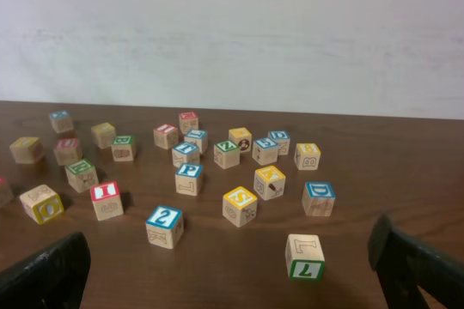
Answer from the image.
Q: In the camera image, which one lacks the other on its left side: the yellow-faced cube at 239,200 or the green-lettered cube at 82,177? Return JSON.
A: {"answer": "the green-lettered cube"}
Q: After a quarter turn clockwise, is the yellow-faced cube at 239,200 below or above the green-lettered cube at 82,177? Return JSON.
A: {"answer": "below"}
